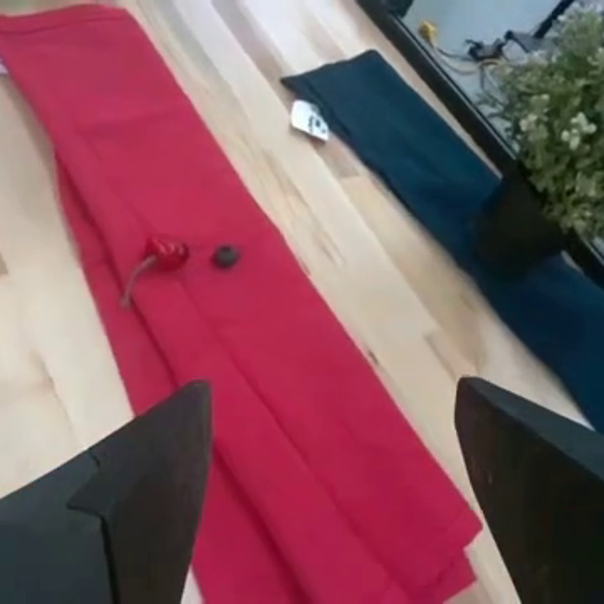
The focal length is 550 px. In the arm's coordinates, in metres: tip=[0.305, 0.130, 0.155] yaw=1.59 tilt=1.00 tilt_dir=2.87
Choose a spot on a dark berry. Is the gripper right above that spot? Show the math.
Dark berry: pixel (227, 257)
Where the gripper would land: (147, 539)
Offset right in the image ≈ 0.027 m
Offset up in the image ≈ 0.167 m
Image right, in the arm's axes = (cos(yaw), sin(yaw)) = (cos(1.59), sin(1.59)) = (-0.019, 1.000)
Image up, in the arm's axes = (-sin(yaw), cos(yaw)) = (-1.000, -0.019)
Move = offset right × image right + offset up × image up = 0.027 × (-0.019, 1.000) + 0.167 × (-1.000, -0.019) = (-0.168, 0.024) m
Goal = tip + move = (0.305, 0.130) + (-0.168, 0.024) = (0.137, 0.154) m
Distance to move = √((-0.168)² + 0.024²) = 0.170 m
Lined up (within 0.02 m)? 0.170 ≥ 0.02, so no
